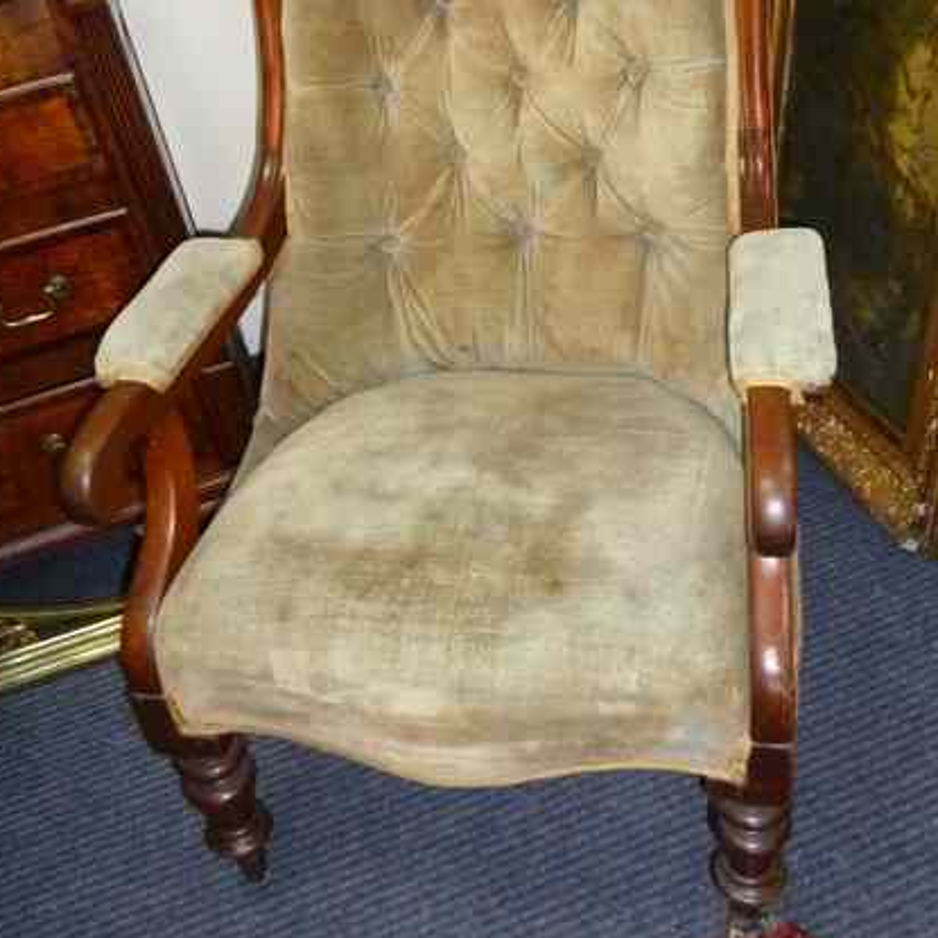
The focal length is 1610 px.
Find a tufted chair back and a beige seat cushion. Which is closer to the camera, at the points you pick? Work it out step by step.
Tufted chair back: at (509, 77), depth ≈ 156.7 cm
Beige seat cushion: at (480, 586), depth ≈ 133.3 cm
Comparison: 133.3 < 156.7
Closer: beige seat cushion
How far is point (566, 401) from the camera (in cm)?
153.0
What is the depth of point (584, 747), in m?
1.309
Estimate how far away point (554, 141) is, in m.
1.567
